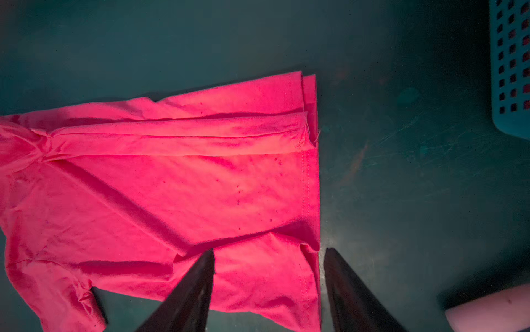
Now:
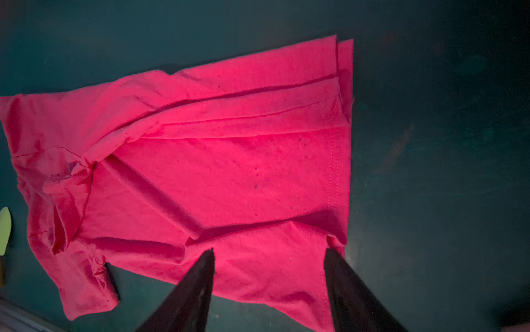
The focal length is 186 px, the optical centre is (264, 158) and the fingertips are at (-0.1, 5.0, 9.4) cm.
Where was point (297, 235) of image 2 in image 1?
[277, 245]
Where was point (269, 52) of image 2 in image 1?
[245, 83]
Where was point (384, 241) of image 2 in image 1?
[350, 245]
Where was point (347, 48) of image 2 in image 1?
[311, 82]
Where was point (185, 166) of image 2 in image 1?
[171, 186]
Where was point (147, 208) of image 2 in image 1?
[134, 229]
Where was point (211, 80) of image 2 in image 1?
[194, 107]
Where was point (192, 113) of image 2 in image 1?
[177, 137]
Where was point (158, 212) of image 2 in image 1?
[145, 232]
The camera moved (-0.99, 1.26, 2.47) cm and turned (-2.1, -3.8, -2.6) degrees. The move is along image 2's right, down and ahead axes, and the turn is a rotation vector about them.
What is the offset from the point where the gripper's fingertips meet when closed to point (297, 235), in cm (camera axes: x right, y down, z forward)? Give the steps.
In image 1: (277, 245)
Lens distortion: small
Without the rotation = (277, 245) rotated by (2.1, 3.8, 2.6) degrees = (285, 238)
Shift in x = 285 - 297 = -12 px
Pixels from centre = 285 - 264 = 21 px
Depth = (focal length · move right - pixels from centre · move ahead) / shift = (186 · (-0.99) - 21 · 2.47) / (-12) = (-184.14 - 51.87) / (-12) = -236.01 / (-12) = 19.7 cm
Right of the camera ≈ 3.5 cm
Down from the camera ≈ 7.6 cm
Offset = (right, down, depth) - fingertips = (3.5, 7.6, 19.7) - (-0.1, 5.0, 9.4) = (3.6, 2.6, 10.3) cm
Between the fingers? no
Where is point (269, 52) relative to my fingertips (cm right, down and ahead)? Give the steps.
In image 1: (245, 83)
Lens distortion: small
Without the rotation = (245, 83) rotated by (2.1, 3.8, 2.6) degrees = (261, 75)
Shift in y = 75 - 52 = 23 px
Pixels from centre = 75 - 158 = -83 px
Depth = (focal length · move down - pixels from centre · move ahead) / shift = (186 · 1.26 - (-83) · 2.47) / 23 = (234.36 - (-205.01)) / 23 = 439.37 / 23 = 19.1 cm
Right of the camera ≈ 0.5 cm
Down from the camera ≈ -10.2 cm
Offset = (right, down, depth) - fingertips = (0.5, -10.2, 19.1) - (-0.1, 5.0, 9.4) = (0.6, -15.2, 9.7) cm
Between the fingers? no
